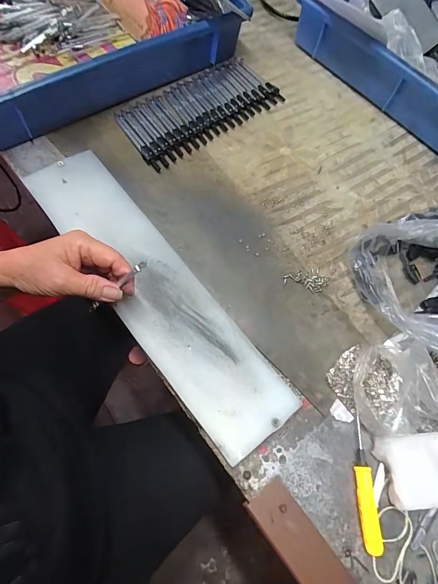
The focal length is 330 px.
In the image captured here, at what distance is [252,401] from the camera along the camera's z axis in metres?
0.337

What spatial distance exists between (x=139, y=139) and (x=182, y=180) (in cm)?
8.4

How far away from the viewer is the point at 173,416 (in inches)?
19.15

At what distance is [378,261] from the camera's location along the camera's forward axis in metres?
0.416

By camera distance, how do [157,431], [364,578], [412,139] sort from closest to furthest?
[364,578]
[157,431]
[412,139]

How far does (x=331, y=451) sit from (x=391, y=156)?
41.5 centimetres

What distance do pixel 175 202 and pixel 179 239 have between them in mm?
53

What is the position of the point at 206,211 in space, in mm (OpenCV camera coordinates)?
(-16, -104, 426)

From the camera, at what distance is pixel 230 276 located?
1.300 ft

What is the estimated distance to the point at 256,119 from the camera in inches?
19.17

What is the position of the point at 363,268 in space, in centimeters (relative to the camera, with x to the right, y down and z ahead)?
(16.9, -2.8, 39.0)

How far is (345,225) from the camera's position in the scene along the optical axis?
43.9 centimetres

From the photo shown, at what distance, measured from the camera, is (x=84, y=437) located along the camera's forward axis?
36.7 centimetres

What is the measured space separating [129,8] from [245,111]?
22.2cm

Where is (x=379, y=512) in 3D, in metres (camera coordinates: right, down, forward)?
(0.152, 0.208, 0.320)

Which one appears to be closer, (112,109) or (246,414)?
(246,414)

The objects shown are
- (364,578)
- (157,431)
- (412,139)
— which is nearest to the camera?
(364,578)

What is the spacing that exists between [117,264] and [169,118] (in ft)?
0.880

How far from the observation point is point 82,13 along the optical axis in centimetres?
47.6

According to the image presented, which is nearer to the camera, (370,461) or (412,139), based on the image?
(370,461)

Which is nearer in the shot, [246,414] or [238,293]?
[246,414]

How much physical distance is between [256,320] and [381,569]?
250mm

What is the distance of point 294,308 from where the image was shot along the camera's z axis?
1.275ft
